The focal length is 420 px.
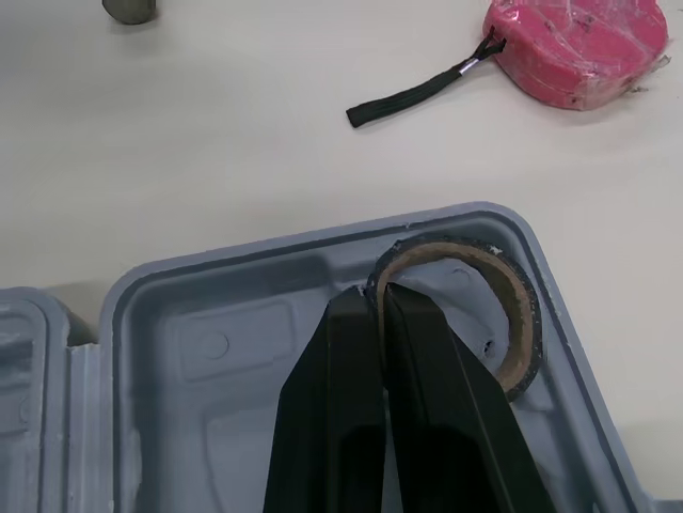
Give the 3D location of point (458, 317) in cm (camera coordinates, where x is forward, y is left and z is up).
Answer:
(11.2, -3.1, -1.6)

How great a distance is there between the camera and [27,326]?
0.377ft

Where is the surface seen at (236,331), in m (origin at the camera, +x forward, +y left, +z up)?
(0.127, 0.032, -0.022)

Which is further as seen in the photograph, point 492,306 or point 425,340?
point 492,306

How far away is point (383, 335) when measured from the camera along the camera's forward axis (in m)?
0.088

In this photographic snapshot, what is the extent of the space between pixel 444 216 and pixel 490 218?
0.047 ft

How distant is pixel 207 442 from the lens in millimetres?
114

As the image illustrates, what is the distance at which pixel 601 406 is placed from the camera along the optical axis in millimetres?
109

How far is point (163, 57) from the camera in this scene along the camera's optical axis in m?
0.183

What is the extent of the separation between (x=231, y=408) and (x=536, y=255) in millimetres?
96

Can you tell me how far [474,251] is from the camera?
106mm

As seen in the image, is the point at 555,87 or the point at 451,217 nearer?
the point at 451,217

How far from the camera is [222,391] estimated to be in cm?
12.0

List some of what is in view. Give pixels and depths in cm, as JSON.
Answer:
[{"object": "tape roll", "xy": [520, 309], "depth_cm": 10.7}]

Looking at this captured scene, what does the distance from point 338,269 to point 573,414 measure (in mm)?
75

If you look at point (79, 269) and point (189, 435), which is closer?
point (189, 435)

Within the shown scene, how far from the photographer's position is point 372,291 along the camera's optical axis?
97mm

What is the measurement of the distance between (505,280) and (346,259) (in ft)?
0.144
